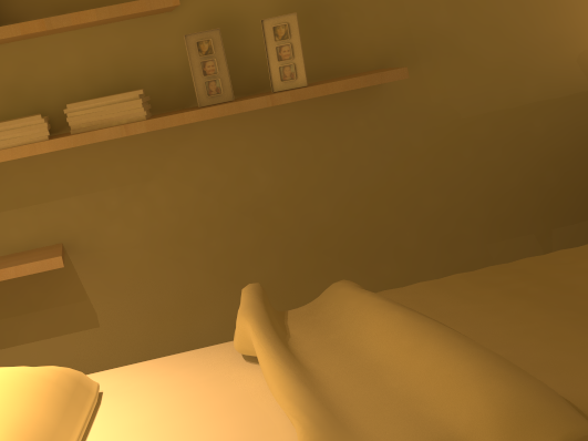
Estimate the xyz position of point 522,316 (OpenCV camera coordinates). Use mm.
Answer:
(522, 221, 2300)

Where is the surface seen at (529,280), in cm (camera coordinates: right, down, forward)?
(60, 16, 257)

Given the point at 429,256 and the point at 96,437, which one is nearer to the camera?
the point at 96,437

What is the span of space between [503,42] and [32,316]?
211 cm

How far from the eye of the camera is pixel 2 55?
3516 mm

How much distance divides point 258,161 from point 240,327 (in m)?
1.46

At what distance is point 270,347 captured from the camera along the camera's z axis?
219cm

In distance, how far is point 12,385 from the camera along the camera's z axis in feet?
6.81

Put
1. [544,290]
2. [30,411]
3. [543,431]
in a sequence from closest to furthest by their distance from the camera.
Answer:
[543,431] → [30,411] → [544,290]

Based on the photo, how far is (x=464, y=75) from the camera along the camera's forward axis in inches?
154

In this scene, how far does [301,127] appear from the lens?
12.5 ft

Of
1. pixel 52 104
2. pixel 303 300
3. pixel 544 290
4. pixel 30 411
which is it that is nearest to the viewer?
pixel 30 411

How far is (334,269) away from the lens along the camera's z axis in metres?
3.90

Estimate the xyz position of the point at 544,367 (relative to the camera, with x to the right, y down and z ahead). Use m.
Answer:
(0.49, 0.29, 1.96)

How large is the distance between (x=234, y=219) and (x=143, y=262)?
1.26 ft

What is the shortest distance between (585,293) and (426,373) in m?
0.63

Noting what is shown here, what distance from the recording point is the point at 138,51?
362 centimetres

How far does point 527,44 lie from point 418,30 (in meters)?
0.45

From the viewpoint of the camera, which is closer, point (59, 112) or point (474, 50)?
point (59, 112)

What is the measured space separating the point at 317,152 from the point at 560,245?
3.59ft

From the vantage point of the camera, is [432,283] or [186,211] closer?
[432,283]

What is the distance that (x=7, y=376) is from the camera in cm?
212

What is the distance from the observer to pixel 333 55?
379 centimetres
